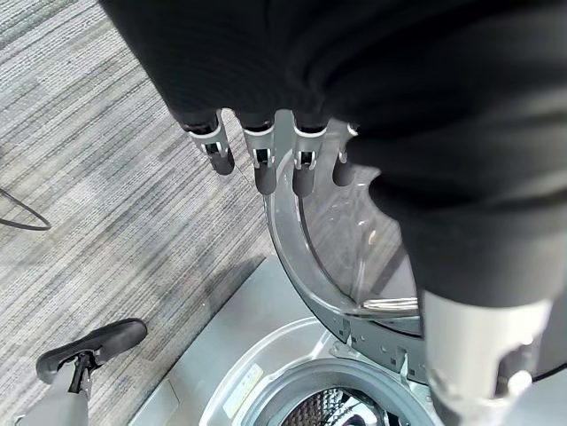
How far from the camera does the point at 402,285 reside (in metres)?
0.33

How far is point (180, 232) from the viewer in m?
0.60

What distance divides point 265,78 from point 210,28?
0.056 feet

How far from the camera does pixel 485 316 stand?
0.07 meters

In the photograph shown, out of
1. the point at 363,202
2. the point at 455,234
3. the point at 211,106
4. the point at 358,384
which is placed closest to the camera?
the point at 455,234

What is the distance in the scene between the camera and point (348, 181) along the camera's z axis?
161 millimetres

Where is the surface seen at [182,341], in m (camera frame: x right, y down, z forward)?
(-0.250, 0.263, 0.643)

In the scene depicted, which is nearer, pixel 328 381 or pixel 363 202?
pixel 363 202

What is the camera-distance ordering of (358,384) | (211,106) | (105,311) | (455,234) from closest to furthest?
(455,234), (211,106), (358,384), (105,311)

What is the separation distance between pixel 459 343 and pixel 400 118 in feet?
0.21

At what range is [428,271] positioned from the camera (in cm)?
7.3

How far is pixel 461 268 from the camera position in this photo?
65 mm

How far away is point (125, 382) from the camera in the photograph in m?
0.58

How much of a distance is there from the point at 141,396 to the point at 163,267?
11.42 inches

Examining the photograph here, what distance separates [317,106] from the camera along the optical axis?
8.0 centimetres

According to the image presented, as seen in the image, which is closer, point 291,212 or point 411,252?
point 411,252

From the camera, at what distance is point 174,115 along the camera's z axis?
104mm

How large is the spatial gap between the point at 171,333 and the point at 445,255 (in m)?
0.68

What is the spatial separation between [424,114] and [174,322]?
26.80 inches

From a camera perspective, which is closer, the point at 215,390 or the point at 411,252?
the point at 411,252

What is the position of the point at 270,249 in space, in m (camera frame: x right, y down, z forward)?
(-0.048, 0.053, 0.671)

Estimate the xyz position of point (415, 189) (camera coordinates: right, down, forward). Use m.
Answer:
(0.029, -0.009, 0.064)

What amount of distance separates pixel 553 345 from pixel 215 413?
44.7cm
